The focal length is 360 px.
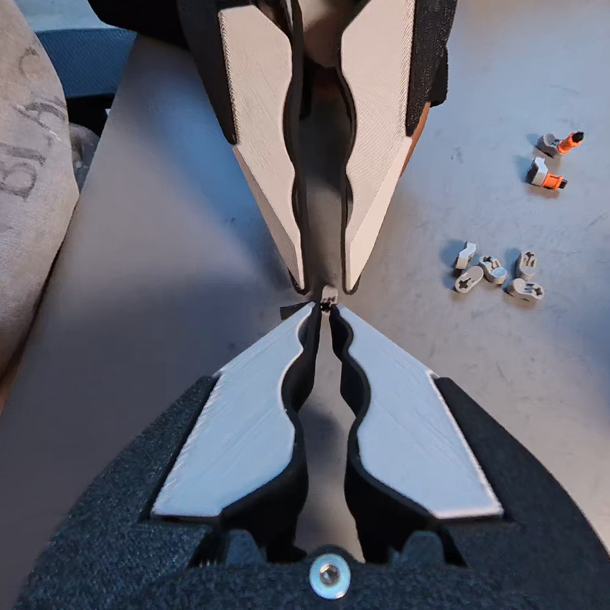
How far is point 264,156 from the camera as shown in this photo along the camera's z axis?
5.86 inches

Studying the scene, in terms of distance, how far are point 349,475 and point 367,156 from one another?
0.382ft

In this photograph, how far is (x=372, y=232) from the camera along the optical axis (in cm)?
15.7

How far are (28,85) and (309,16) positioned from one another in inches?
6.50

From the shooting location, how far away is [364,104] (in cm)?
13.8

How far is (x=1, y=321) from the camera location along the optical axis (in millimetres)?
171

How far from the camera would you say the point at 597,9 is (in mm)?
242

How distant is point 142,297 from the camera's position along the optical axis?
193mm

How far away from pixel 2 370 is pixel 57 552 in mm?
158

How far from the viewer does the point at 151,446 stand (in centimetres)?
7.6

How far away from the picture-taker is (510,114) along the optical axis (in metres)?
0.216

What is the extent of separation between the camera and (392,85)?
0.444ft

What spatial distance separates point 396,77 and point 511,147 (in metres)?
0.111

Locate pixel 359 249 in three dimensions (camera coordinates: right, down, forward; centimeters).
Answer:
(2.5, -2.2, 15.7)

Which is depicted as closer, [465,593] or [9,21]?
[465,593]

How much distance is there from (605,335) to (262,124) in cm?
17.7

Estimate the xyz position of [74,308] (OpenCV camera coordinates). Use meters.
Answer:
(-0.117, 0.004, 0.194)

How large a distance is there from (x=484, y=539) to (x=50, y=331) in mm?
210

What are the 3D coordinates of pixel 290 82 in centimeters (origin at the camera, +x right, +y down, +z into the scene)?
(-0.4, -7.9, 14.2)
